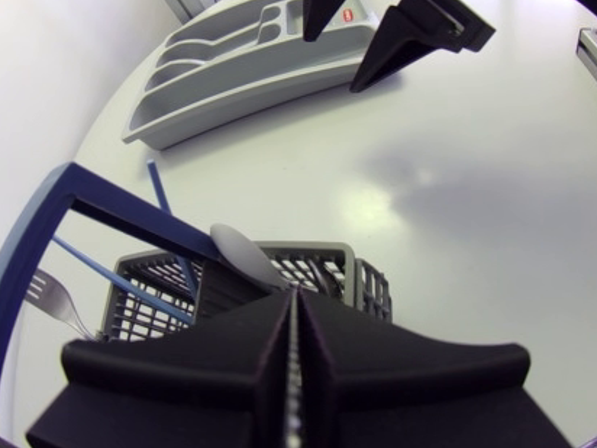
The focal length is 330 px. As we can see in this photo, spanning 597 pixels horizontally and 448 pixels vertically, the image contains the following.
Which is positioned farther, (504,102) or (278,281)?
(504,102)

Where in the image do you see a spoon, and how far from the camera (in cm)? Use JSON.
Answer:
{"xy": [239, 251], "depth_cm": 14.3}

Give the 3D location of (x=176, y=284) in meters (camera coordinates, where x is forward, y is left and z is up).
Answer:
(0.203, 0.080, -0.041)

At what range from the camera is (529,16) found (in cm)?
29.8

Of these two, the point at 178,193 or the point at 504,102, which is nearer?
the point at 504,102

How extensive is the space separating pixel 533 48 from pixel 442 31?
0.868ft

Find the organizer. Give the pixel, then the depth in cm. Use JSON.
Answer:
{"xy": [236, 73], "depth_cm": 39.8}

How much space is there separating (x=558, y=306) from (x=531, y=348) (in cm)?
3.7

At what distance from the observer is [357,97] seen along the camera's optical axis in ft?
1.10

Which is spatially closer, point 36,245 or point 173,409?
point 173,409

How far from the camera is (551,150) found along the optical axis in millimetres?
225

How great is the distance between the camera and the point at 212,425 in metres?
0.04

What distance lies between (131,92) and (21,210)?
1.112 ft

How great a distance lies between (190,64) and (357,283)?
0.46 m

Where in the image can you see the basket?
(344, 268)

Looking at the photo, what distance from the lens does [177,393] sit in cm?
3.9

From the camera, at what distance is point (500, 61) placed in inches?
11.23

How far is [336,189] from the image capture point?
11.54 inches

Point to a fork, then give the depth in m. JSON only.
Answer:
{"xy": [63, 305], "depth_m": 0.160}

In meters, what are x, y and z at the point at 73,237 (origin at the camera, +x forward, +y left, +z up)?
(0.438, 0.360, -0.025)

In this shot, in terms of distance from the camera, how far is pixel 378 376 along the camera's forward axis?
0.129ft
